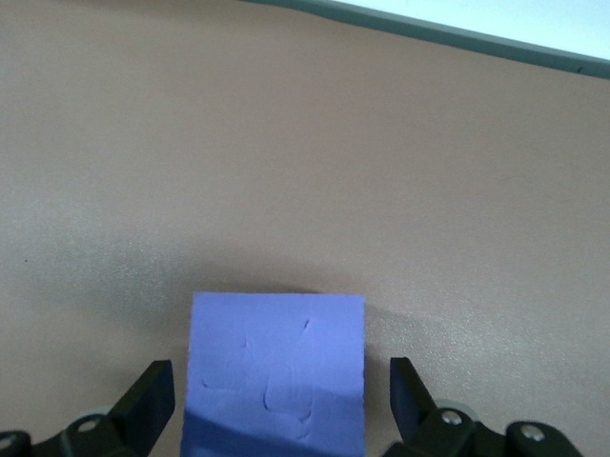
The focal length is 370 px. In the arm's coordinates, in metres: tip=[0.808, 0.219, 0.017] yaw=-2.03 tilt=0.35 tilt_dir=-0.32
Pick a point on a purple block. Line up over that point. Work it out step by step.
Purple block: at (276, 372)
Going straight down, the gripper lands at: (283, 364)
Offset right in the image ≈ 0.002 m
Offset up in the image ≈ 0.002 m
Image right, in the arm's axes = (cos(yaw), sin(yaw)) = (cos(-2.03), sin(-2.03)) = (-0.443, -0.896)
Image up, in the arm's axes = (-sin(yaw), cos(yaw)) = (0.896, -0.443)
Move = offset right × image right + offset up × image up = 0.002 × (-0.443, -0.896) + 0.002 × (0.896, -0.443) = (0.001, -0.003) m
Goal = tip + move = (0.808, 0.219) + (0.001, -0.003) = (0.809, 0.216) m
Distance to move = √(0.001² + (-0.003)²) = 0.003 m
Lined up before moving (within 0.02 m)? 0.003 < 0.02, so yes
